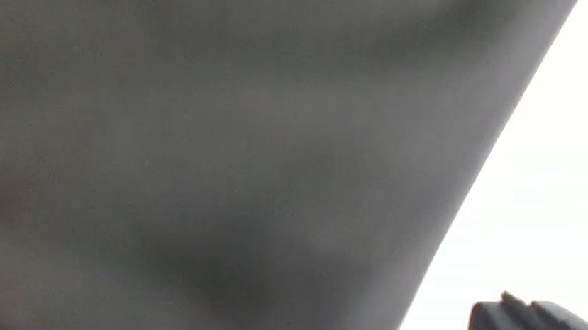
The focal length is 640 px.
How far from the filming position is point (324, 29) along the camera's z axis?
0.688ft

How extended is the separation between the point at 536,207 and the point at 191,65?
0.414 ft

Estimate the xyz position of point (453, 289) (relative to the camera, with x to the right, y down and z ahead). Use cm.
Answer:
(5.5, 4.3, 22.3)

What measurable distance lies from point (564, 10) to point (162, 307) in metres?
0.168

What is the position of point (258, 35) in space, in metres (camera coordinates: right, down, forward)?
(-0.012, -0.042, 0.210)

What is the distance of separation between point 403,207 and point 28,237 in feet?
0.419

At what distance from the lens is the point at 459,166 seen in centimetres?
21.7

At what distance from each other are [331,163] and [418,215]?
34 mm

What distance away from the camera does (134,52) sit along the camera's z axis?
0.693ft

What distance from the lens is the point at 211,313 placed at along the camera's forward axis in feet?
0.721

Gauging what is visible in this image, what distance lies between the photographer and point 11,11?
0.211 metres

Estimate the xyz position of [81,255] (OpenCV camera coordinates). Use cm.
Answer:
(-7.3, 3.1, 21.9)

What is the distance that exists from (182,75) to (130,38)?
2.1 cm

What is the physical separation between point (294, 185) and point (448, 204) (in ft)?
0.173

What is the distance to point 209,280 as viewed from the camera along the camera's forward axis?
8.62 inches

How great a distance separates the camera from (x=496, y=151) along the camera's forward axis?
220mm

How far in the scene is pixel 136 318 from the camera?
0.723 ft

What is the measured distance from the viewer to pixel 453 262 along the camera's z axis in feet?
0.727
